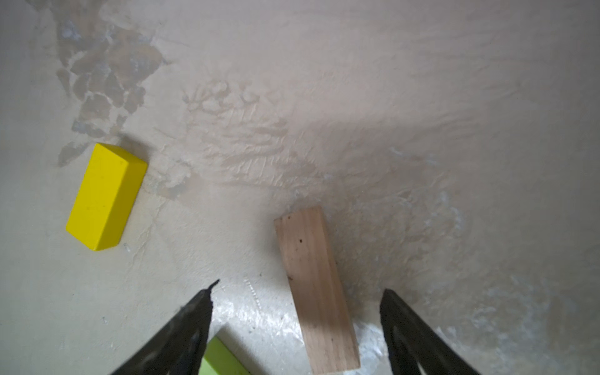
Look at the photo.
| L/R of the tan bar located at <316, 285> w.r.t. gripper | Right |
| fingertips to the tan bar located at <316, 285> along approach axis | 10 mm |
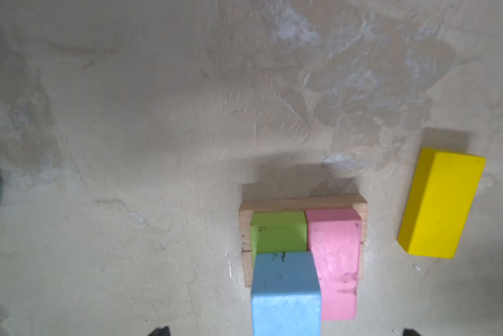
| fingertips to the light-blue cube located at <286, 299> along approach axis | 9 mm |
